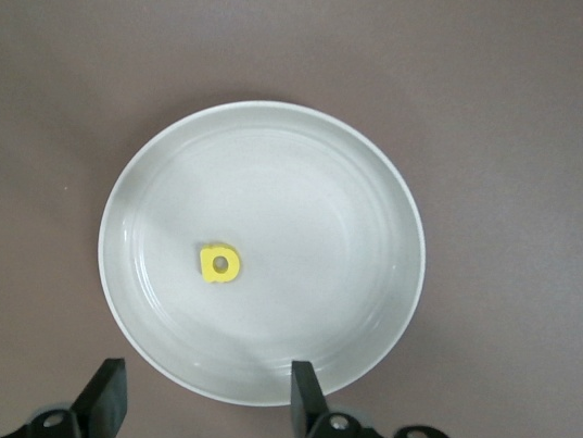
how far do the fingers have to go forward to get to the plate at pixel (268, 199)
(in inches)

Estimated 4.3in.

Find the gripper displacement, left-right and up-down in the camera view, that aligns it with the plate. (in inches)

Shift it 1.2in right and 2.6in up.

